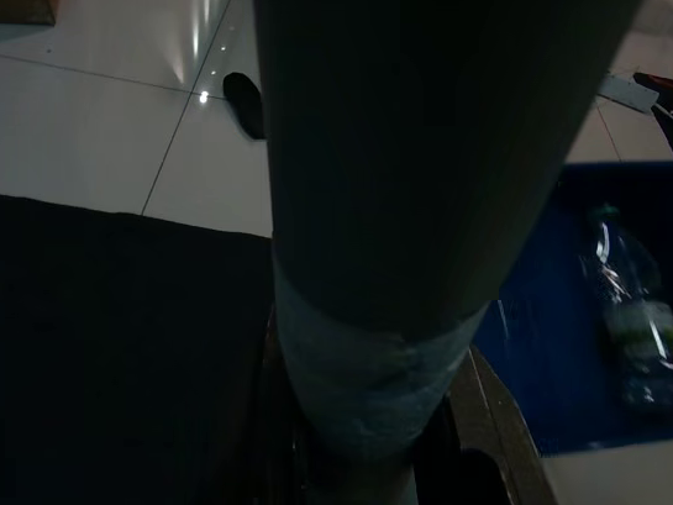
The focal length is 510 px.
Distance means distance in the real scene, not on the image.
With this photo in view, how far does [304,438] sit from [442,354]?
0.023m

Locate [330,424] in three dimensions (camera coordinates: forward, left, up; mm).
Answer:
(69, 1, -23)

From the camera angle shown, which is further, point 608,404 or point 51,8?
point 51,8

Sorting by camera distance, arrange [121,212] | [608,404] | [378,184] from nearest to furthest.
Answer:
[378,184]
[608,404]
[121,212]

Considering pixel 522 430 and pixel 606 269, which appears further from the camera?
pixel 606 269

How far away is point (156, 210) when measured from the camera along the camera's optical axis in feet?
3.119

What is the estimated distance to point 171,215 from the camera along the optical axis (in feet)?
3.111

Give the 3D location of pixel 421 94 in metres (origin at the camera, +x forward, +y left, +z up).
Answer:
(0.050, -0.008, 0.016)

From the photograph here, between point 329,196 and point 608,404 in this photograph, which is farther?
point 608,404

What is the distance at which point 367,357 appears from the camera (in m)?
0.059

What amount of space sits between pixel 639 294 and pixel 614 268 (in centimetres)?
4.1

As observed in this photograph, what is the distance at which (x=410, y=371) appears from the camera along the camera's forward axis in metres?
0.061

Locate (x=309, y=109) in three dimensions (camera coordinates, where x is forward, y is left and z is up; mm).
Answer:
(54, 3, 16)

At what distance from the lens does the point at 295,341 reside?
62 mm

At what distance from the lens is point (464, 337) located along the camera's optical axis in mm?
62

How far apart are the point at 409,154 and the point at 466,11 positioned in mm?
15

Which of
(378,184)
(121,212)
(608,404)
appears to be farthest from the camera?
(121,212)

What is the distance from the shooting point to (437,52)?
47 mm

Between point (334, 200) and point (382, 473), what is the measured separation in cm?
4.5

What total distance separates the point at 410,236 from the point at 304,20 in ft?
0.090

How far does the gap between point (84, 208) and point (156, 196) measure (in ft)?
0.425

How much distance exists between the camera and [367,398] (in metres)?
0.063

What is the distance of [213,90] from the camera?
1171 millimetres
